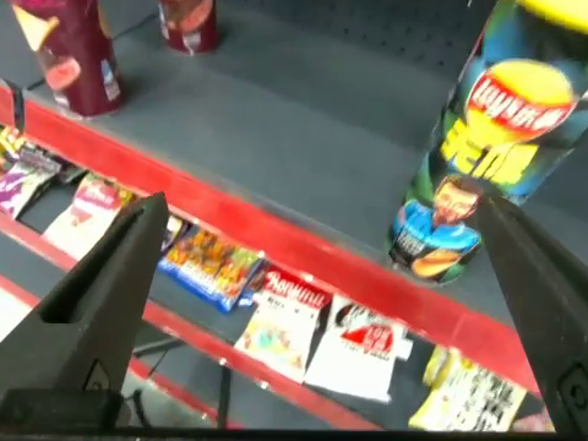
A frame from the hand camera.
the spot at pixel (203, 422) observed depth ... 39 in
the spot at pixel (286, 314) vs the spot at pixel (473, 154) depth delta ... 19 in
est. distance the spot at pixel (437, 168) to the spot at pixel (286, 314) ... 20 in
